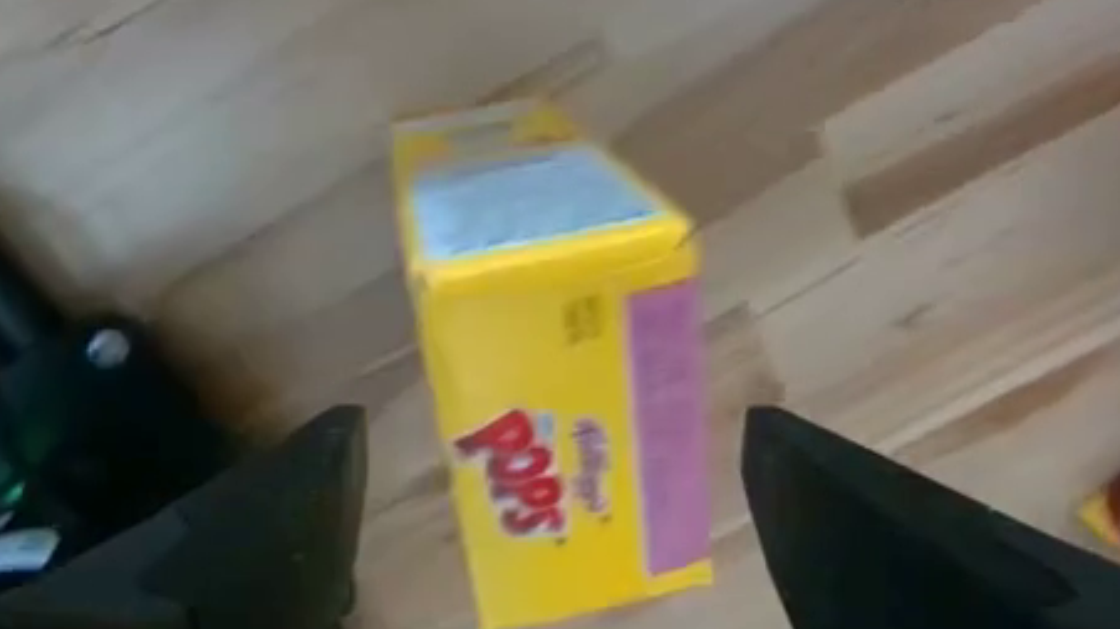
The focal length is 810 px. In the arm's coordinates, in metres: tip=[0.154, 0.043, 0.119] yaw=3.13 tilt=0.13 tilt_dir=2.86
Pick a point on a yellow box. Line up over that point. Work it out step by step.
Yellow box: pixel (551, 251)
Going straight down, the gripper lands at: (553, 409)
Offset right in the image ≈ 0.000 m
Offset up in the image ≈ 0.024 m
Image right, in the arm's axes = (cos(yaw), sin(yaw)) = (cos(3.13), sin(3.13)) = (-1.000, 0.012)
Image up, in the arm's axes = (-sin(yaw), cos(yaw)) = (-0.012, -1.000)
Move = offset right * image right + offset up * image up = 0.000 * (-1.000, 0.012) + 0.024 * (-0.012, -1.000) = (0.000, -0.024) m
New position = tip + move = (0.154, 0.043) + (0.000, -0.024) = (0.154, 0.019) m
Distance to move = sqrt(0.000^2 + (-0.024)^2) = 0.024 m
Lined up before the move (within 0.02 m)? 0.024 >= 0.02, so no
